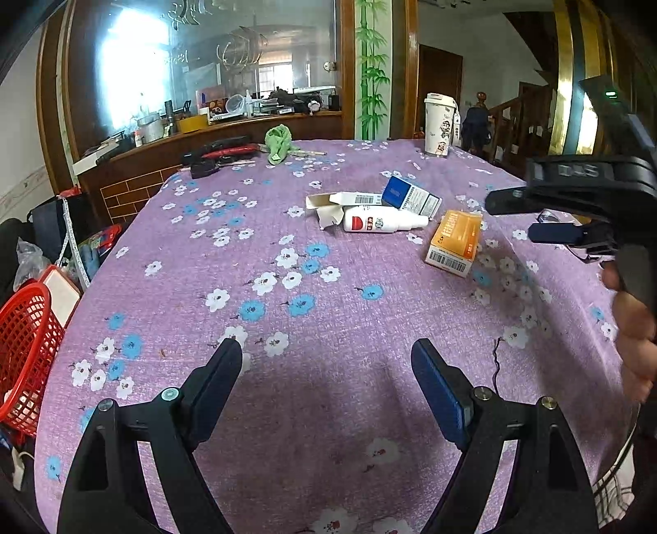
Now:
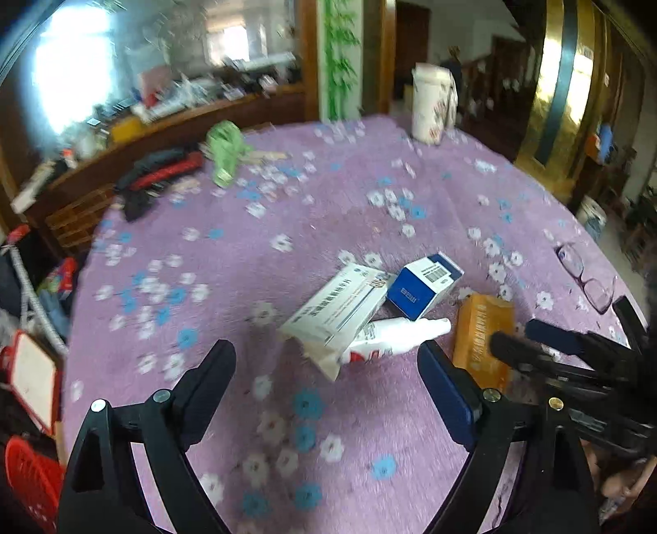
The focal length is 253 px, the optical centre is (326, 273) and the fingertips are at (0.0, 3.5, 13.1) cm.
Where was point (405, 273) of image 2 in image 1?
[393, 179]
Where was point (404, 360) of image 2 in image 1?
[393, 239]
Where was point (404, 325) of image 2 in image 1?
[392, 209]
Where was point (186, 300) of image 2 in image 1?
[238, 207]
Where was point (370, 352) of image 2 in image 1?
[366, 217]
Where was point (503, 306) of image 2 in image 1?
[472, 216]
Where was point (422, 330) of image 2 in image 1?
[406, 219]
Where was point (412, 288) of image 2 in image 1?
[398, 188]
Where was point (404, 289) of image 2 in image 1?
[392, 189]
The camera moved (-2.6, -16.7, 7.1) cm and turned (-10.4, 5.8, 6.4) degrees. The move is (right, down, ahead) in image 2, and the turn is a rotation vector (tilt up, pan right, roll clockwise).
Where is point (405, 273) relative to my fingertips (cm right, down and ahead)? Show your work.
In image 1: (393, 179)
Lens distortion: too large to triangulate
Depth by eye ~ 18.9 cm
Right of the camera ~ 6.1 cm
Down from the camera ~ 0.0 cm
From the fingertips = (right, down, depth) - fingertips = (6.1, 0.0, 18.9) - (0.0, 3.5, 13.1) = (6.1, -3.5, 5.8) cm
Would the fingertips close on that exact spot? no
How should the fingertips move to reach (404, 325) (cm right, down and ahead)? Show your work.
In image 1: (392, 209)
Lens distortion: small
Without the rotation = (392, 209) rotated by (10.4, -5.8, -6.4) degrees = (358, 153)
Disparity in y = 153 - 325 = -172 px
Pixels from centre = 153 - 273 = -120 px
Depth = (focal length * move down - pixels from centre * move ahead) / disparity = (253 * (-16.7) - (-120) * 7.1) / (-172) = (-4225.1 - (-852)) / (-172) = -3373.1 / (-172) = 19.6 cm
Right of the camera ~ 6.4 cm
Down from the camera ~ 4.3 cm
From the fingertips = (right, down, depth) - fingertips = (6.4, 4.3, 19.6) - (0.0, 3.5, 13.1) = (6.4, 0.8, 6.5) cm
Would the fingertips close on that exact spot? no
